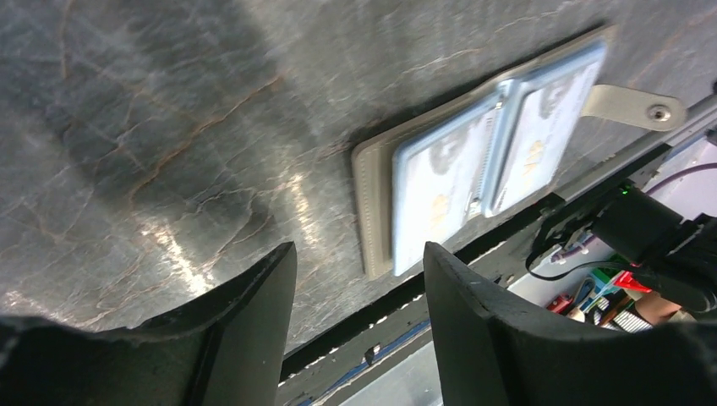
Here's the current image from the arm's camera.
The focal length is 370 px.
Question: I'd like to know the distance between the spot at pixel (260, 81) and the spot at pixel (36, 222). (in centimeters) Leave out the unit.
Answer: 7.1

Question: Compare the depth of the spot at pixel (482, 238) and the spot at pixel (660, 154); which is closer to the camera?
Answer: spot at pixel (482, 238)

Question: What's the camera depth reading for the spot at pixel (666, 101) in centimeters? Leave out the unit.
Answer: 20.1

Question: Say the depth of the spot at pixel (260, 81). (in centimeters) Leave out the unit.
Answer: 10.7

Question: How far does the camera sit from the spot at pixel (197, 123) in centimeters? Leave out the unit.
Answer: 10.4

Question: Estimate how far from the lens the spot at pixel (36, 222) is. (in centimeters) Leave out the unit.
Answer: 9.8

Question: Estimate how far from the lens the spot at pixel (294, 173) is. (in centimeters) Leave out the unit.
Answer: 13.7

